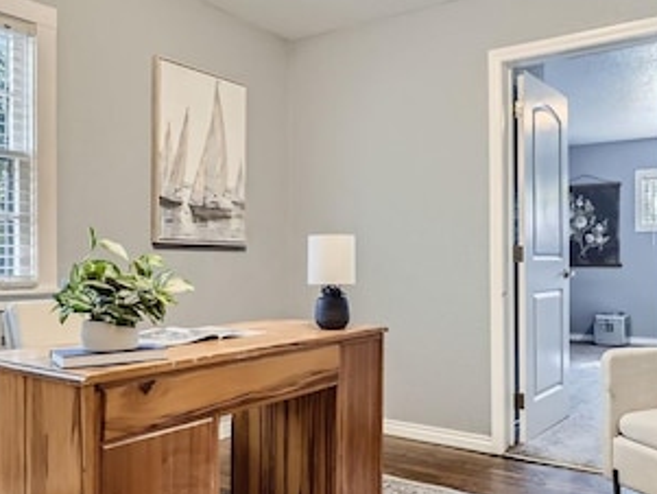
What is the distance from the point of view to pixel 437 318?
3768 mm

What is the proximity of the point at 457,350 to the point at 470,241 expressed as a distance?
0.63 meters

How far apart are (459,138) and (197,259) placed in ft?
5.47

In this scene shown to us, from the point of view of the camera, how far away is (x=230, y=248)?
3989 millimetres

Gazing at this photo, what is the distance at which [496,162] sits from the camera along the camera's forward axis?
353cm

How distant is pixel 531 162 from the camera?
375 cm

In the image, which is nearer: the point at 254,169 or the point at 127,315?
the point at 127,315

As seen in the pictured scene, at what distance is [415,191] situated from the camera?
3.86 meters

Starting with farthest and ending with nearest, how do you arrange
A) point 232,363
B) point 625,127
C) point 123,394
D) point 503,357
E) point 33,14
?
point 625,127
point 503,357
point 33,14
point 232,363
point 123,394

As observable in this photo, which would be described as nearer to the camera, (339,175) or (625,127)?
(339,175)

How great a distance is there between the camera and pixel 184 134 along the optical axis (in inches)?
145

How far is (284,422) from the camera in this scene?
7.65 ft

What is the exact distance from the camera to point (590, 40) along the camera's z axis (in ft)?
10.6

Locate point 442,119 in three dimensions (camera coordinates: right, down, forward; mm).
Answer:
(670, -745, 3757)

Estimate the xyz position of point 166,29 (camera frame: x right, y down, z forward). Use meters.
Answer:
(-0.88, -1.19, 3.60)

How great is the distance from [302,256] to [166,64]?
4.89ft

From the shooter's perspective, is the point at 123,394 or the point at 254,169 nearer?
the point at 123,394

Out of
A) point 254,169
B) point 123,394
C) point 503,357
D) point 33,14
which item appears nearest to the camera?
point 123,394

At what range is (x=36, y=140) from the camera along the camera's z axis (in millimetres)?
2955

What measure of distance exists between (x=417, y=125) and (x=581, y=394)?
8.17 ft

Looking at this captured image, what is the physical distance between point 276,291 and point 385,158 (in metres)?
1.16

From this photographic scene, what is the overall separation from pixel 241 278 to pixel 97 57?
5.00 feet

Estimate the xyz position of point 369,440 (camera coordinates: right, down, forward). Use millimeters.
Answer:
(156, 714, 2363)
